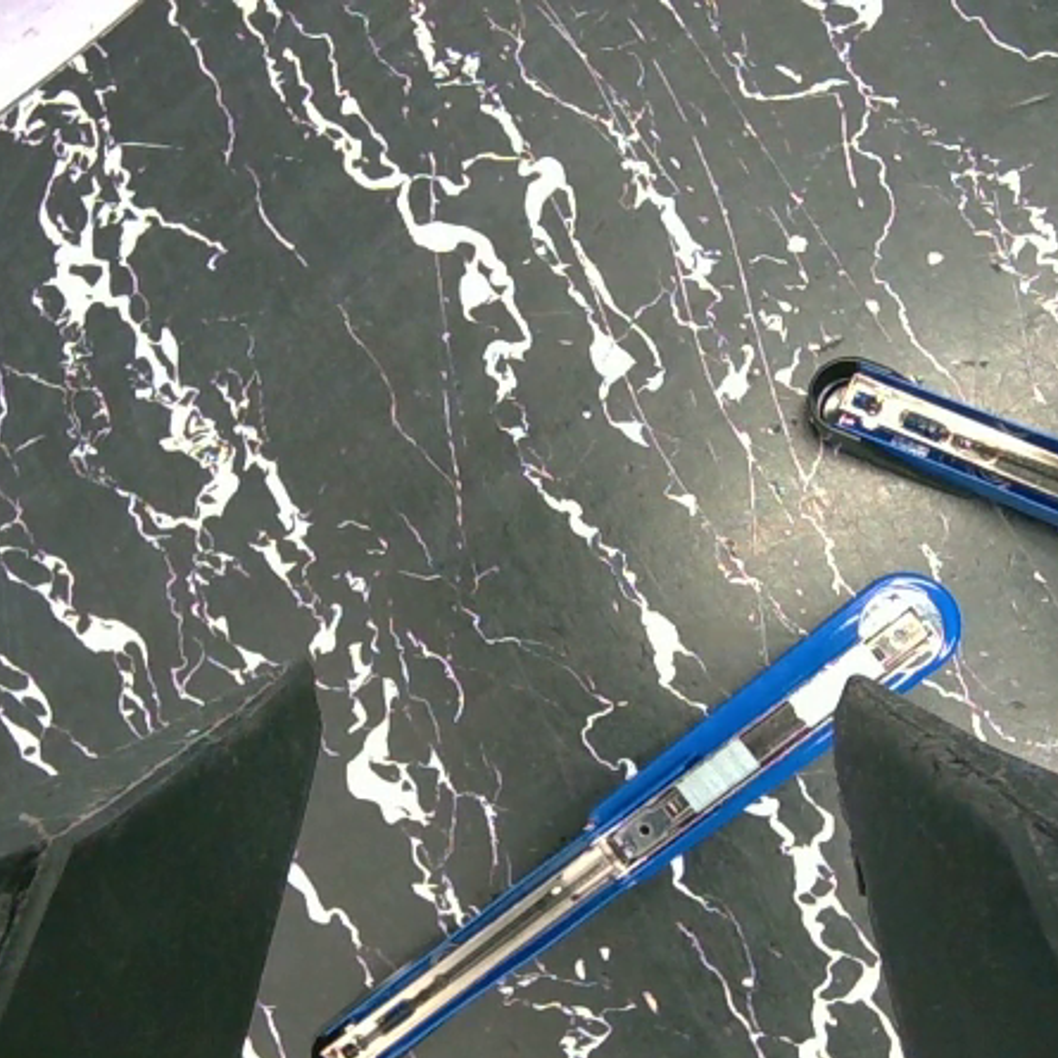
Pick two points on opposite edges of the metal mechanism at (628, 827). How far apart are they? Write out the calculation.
Real span ≈ 3.2 cm
Endpoints: (607, 799), (659, 867)
Span in the image = √((659 − 607)² + (867 − 799)²) = 86 px
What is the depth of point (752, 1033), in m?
0.34
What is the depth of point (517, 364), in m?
0.36
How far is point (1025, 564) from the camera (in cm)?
32.3
